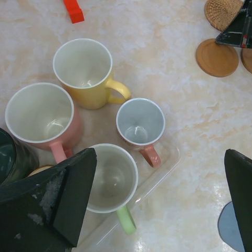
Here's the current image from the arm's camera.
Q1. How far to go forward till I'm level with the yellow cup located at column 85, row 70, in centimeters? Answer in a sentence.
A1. The along-axis distance from the fingertips to the yellow cup located at column 85, row 70 works out to 24.5 cm.

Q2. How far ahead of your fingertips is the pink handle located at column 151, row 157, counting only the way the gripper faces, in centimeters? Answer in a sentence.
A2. Along the tool axis, the pink handle located at column 151, row 157 sits beyond the tool tip by 9.1 cm.

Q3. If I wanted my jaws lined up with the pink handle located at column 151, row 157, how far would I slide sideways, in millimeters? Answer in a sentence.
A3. The left/right displacement of the pink handle located at column 151, row 157 relative to the tool tip is 10 mm to the left.

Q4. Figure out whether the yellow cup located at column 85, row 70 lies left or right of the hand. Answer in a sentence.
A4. Relative to the end effector, the yellow cup located at column 85, row 70 falls on the left.

